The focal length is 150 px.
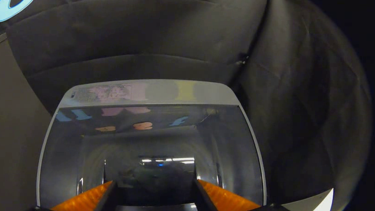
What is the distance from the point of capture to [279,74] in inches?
24.87

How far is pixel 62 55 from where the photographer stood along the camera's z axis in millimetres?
376

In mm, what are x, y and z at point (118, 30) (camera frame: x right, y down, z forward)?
(-204, -295, 404)

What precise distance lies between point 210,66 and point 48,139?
64.2 centimetres

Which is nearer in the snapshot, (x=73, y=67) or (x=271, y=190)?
(x=73, y=67)

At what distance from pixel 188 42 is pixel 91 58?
0.358 m

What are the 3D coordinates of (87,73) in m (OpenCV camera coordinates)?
(-0.370, -0.156, 0.480)

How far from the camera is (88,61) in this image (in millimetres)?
446

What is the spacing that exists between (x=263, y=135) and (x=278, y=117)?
0.536 ft

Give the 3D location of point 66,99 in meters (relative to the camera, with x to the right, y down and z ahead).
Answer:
(-0.242, -0.025, 0.239)

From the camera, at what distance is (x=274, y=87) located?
67.8cm

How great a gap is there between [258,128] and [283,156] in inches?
9.61

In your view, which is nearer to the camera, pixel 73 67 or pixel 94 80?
pixel 73 67

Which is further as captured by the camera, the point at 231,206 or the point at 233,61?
the point at 233,61

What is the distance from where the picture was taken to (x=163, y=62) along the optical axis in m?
0.563

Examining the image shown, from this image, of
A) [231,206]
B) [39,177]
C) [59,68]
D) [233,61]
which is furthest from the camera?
[233,61]

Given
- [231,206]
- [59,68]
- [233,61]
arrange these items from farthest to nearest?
1. [233,61]
2. [59,68]
3. [231,206]

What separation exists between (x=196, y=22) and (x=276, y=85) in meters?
0.498

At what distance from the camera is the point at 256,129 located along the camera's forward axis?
2.732 ft

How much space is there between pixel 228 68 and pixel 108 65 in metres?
0.527

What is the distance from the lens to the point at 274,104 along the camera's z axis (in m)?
0.692

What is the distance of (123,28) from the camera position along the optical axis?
0.404 m

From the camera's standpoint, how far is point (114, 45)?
1.445 feet
